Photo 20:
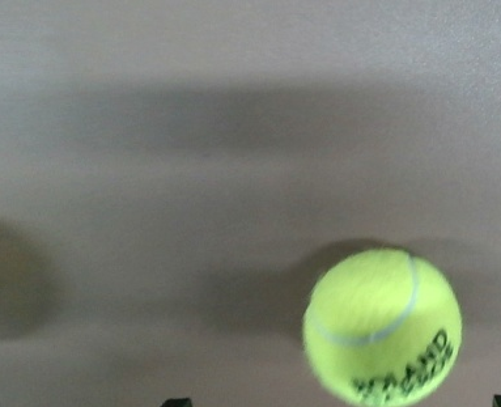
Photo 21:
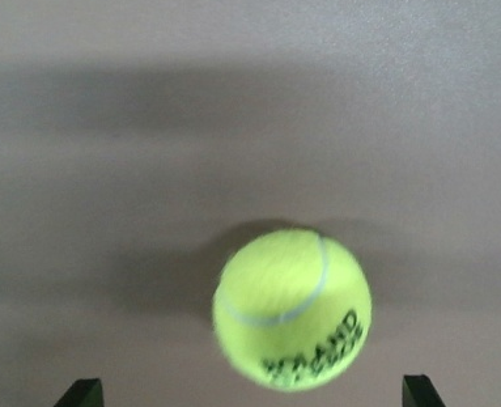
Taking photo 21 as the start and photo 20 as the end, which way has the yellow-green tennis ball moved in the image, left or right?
Right.
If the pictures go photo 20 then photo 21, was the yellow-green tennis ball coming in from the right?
Yes.
